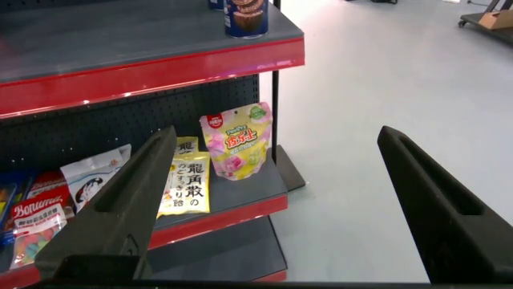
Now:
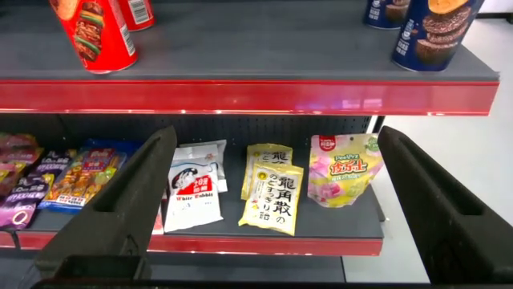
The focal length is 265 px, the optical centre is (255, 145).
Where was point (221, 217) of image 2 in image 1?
hidden
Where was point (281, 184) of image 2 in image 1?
[190, 170]
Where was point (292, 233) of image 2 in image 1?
[207, 210]
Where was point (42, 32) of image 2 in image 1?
out of view
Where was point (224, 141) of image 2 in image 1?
[129, 146]
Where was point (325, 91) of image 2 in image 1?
[169, 66]
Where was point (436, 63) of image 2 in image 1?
[254, 29]
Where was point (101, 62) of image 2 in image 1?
out of view
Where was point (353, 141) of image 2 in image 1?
[237, 114]
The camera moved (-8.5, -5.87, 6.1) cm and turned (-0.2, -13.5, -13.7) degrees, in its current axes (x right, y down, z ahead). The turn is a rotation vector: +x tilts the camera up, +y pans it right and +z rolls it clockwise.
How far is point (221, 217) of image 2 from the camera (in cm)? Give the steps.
Match in image 1: hidden, so can't triangulate
Estimated depth: about 65.1 cm
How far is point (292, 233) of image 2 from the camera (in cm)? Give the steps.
Match in image 1: (207, 210)
Lens distortion: small
With the camera's turn undone = (207, 210) rotated by (0.2, 13.5, 13.7) degrees = (256, 202)
Disparity in x = 256 - 292 = -36 px
Pixels from centre = 256 - 255 = 1 px
Depth = (focal length * move right - pixels from centre * move ahead) / disparity = (265 * (-8.5) - 1 * 6.1) / (-36) = (-2252.5 - 6.1) / (-36) = -2258.6 / (-36) = 62.7 cm
